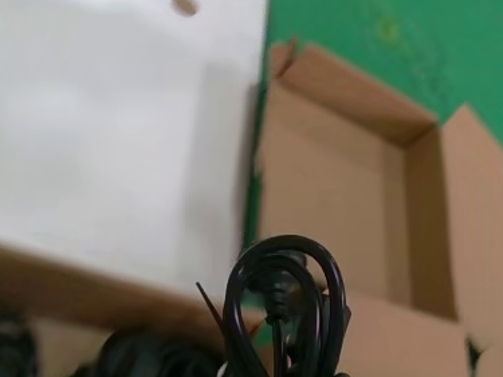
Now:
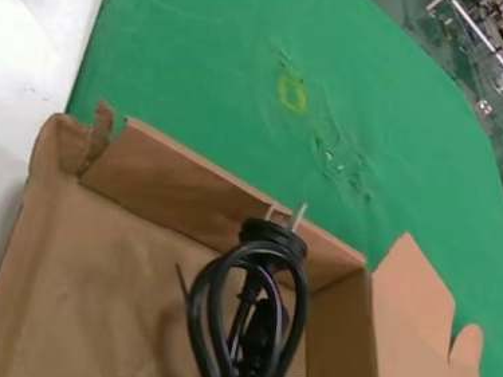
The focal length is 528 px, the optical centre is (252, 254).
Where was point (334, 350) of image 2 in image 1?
[421, 171]
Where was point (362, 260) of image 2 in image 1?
[435, 119]
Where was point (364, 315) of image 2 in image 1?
[437, 149]
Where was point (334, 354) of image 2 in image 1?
[421, 173]
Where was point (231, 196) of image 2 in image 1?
[358, 82]
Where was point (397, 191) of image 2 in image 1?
[467, 93]
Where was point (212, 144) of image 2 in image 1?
hidden
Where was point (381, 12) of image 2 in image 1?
out of view
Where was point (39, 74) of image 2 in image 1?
[250, 30]
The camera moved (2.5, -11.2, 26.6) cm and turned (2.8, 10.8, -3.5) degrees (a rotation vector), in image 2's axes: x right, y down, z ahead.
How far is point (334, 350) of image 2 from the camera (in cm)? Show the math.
Same point in image 1: (421, 171)
Lens distortion: small
With the camera's turn undone = (421, 171) rotated by (-2.8, -10.8, 3.5) degrees = (319, 207)
Parallax in y = 207 − 350 = -143 px
Pixels from centre = 207 − 254 = -47 px
Depth = (focal length × move down − pixels from centre × move ahead) / parallax = (528 × (-11.2) − (-47) × 26.6) / (-143) = (-5913.6 − (-1250.2)) / (-143) = -4663.4 / (-143) = 32.6 cm
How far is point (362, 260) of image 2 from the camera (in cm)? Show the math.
Same point in image 1: (435, 119)
Lens distortion: small
With the camera's turn undone = (435, 119) rotated by (-2.8, -10.8, 3.5) degrees = (334, 160)
Parallax in y = 160 − 260 = -100 px
Pixels from centre = 160 − 254 = -94 px
Depth = (focal length × move down − pixels from centre × move ahead) / parallax = (528 × (-11.2) − (-94) × 26.6) / (-100) = (-5913.6 − (-2500.4)) / (-100) = -3413.2 / (-100) = 34.1 cm
